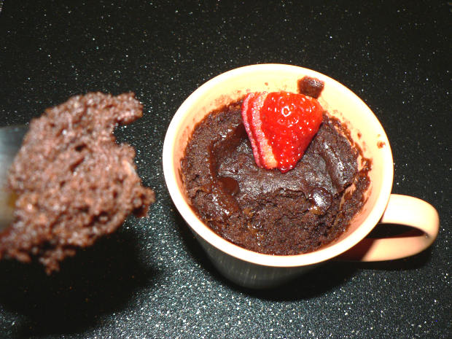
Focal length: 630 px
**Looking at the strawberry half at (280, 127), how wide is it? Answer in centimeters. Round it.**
Something like 3 centimeters.

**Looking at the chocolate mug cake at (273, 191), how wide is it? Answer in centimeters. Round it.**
Something like 8 centimeters.

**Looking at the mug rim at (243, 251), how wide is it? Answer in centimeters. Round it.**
Something like 8 centimeters.

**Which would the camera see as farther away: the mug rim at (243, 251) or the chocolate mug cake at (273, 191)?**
The chocolate mug cake is deeper.

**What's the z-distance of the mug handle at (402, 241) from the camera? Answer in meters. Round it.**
Estimated at 0.26 meters.

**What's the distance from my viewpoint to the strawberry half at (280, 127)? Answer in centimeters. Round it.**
Close to 25 centimeters.

